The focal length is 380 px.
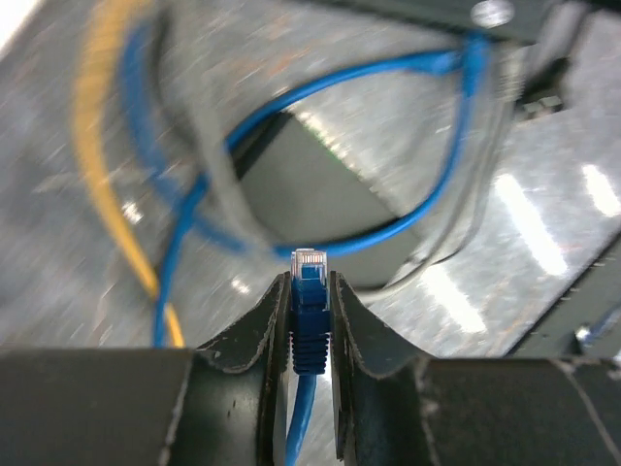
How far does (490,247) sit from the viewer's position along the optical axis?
0.290 metres

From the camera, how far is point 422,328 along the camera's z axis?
0.944 ft

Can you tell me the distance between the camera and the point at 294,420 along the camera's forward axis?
129mm

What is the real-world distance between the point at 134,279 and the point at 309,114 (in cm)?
13.4

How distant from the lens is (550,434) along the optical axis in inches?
1.16

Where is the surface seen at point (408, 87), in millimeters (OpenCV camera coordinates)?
(57, -90, 232)

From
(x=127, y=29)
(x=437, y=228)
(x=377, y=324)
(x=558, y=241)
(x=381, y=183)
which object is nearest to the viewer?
(x=377, y=324)

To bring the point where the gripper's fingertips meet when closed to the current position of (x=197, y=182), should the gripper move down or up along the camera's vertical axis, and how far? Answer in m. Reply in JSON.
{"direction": "up", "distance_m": 0.047}

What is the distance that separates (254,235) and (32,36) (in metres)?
0.138

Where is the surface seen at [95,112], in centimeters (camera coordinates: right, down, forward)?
(-10.6, -5.9, 18.1)

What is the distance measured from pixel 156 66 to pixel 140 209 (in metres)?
0.072

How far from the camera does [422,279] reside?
27.6cm

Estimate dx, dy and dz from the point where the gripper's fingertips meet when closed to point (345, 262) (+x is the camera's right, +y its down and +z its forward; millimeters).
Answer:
(21, 0, 100)

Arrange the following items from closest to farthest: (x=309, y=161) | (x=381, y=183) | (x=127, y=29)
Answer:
(x=127, y=29), (x=309, y=161), (x=381, y=183)

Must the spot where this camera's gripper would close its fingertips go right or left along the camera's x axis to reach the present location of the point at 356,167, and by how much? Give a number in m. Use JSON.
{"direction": "right", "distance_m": 0.027}

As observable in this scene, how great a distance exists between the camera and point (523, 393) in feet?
0.103

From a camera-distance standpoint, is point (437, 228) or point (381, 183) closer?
point (381, 183)

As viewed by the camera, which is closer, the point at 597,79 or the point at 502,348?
the point at 597,79

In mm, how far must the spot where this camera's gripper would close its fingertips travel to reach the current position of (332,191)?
96

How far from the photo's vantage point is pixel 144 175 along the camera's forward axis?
7.68 inches

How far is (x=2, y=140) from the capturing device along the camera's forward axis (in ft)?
0.562

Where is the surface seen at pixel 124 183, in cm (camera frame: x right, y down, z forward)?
(-9.8, -2.6, 19.3)

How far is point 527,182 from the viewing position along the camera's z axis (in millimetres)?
285

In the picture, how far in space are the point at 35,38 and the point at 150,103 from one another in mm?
52

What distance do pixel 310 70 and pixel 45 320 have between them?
0.641 feet

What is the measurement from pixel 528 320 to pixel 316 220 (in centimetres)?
22.3
